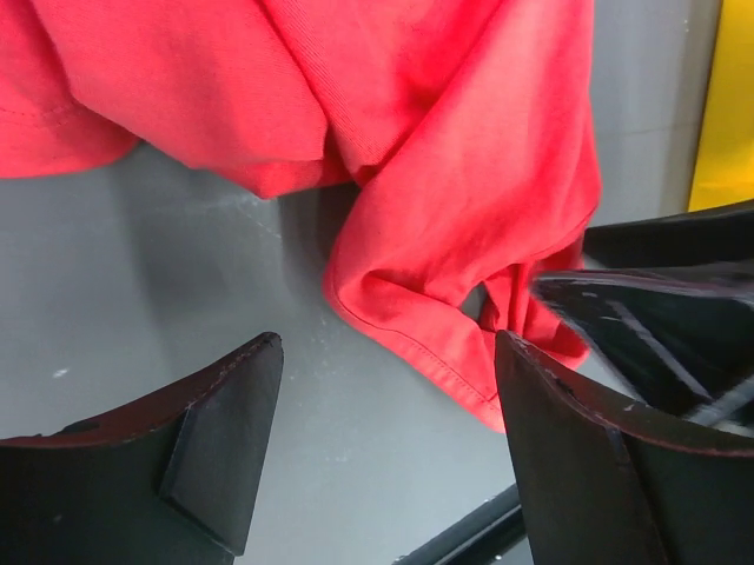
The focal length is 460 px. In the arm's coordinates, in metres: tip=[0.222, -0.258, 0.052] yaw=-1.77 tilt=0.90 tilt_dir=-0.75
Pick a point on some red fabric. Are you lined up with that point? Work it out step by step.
Red fabric: pixel (449, 105)
Where the gripper would land if lowered vertically: (350, 327)
Offset right in the picture: about 0.012 m
Offset up in the picture: about 0.072 m
Picture right, in the arm's axes = (cos(yaw), sin(yaw)) = (cos(-1.77), sin(-1.77)) = (-0.198, -0.980)
Picture up, in the arm's axes = (-sin(yaw), cos(yaw)) = (0.980, -0.198)
Move = offset right * picture right + offset up * picture up = 0.012 * (-0.198, -0.980) + 0.072 * (0.980, -0.198) = (0.068, -0.026) m
Goal = tip + move = (0.222, -0.258) + (0.068, -0.026) = (0.290, -0.284) m
Length of the move = sqrt(0.068^2 + (-0.026)^2) = 0.073 m
Lined up (within 0.02 m)? 0.073 >= 0.02, so no
